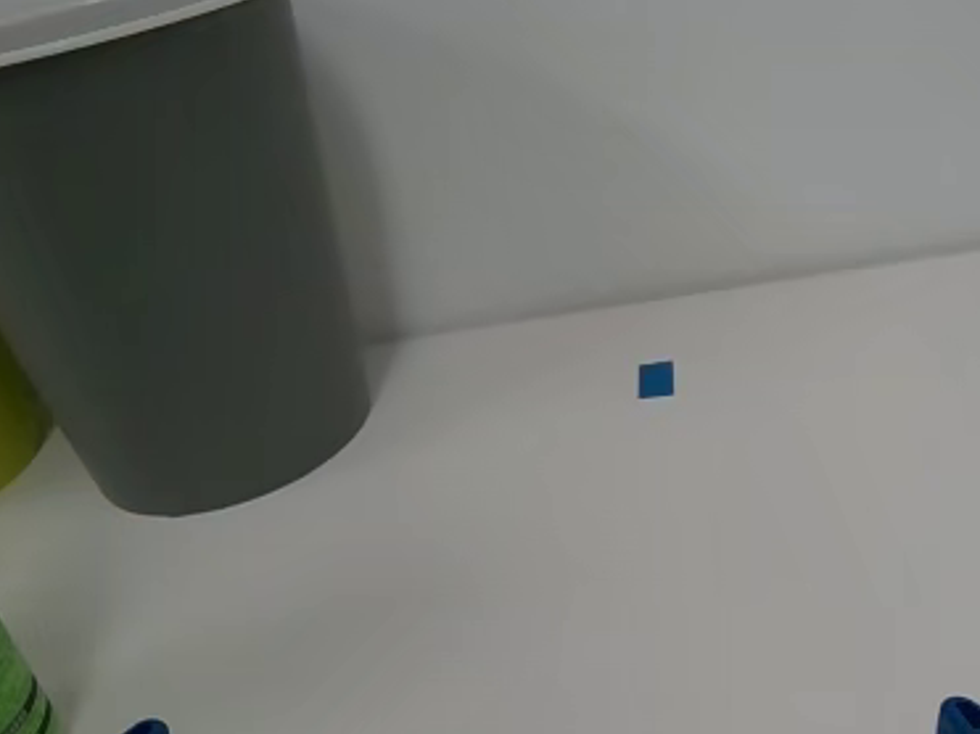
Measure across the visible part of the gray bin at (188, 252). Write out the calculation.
True size: about 28.7 cm
Edge pixels: (86, 4), (194, 513)
Size in pixels = sqrt((194 - 86)^2 + (513 - 4)^2) = 520 px
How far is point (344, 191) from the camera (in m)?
0.622
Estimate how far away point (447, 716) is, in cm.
37.6
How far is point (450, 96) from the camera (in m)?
0.590
